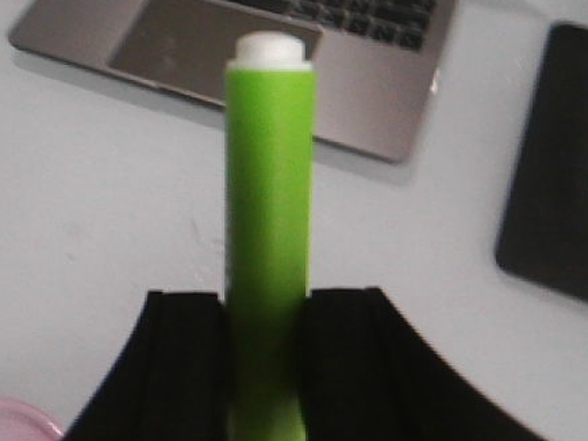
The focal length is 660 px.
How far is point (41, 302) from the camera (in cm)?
39.1
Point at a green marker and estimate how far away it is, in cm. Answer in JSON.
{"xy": [268, 79], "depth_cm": 10.0}
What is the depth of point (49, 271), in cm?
40.2
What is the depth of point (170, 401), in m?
0.086
